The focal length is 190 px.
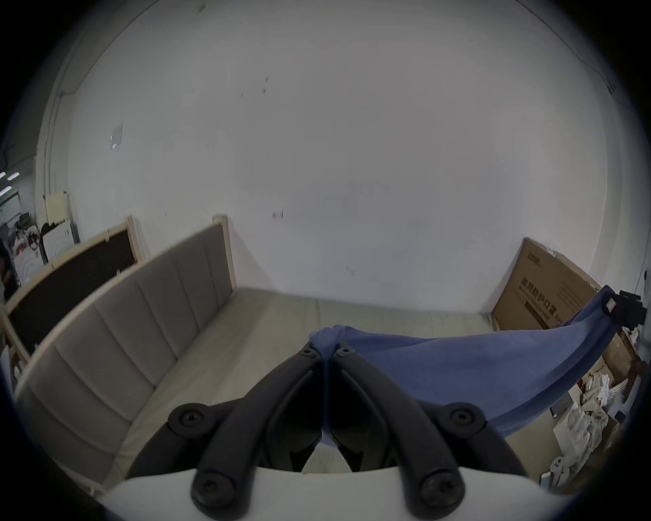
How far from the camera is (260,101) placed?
1.886 feet

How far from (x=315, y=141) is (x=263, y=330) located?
0.753m

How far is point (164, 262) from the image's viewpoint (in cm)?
46.6

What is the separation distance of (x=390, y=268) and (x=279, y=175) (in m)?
0.613

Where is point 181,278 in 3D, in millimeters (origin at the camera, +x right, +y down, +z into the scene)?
(-497, 61, 545)

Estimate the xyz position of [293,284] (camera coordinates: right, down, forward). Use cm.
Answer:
(-15.4, 11.1, 91.4)

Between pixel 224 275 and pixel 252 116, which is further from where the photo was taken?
pixel 224 275

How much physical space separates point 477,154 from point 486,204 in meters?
0.222

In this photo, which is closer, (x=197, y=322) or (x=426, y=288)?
(x=197, y=322)

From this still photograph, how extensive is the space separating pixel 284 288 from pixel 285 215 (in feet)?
1.176

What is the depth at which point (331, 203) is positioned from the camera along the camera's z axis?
73.7 centimetres

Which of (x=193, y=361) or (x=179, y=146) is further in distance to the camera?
(x=179, y=146)

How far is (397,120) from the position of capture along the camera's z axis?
1.852ft

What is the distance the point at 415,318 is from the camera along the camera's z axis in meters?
0.825

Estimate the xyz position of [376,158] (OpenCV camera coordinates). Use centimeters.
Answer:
(19.0, -38.6, 64.1)

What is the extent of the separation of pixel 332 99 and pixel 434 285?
918 mm

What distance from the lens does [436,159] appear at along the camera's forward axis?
60.3cm

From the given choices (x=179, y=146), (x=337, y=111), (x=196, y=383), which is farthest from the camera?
(x=179, y=146)

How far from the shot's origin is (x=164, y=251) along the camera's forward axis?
1.570 ft

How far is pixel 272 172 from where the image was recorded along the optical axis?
70.6 centimetres

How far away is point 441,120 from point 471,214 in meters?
0.417

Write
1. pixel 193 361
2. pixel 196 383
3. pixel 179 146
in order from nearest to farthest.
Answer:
pixel 196 383 < pixel 193 361 < pixel 179 146

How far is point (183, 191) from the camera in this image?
0.764 metres
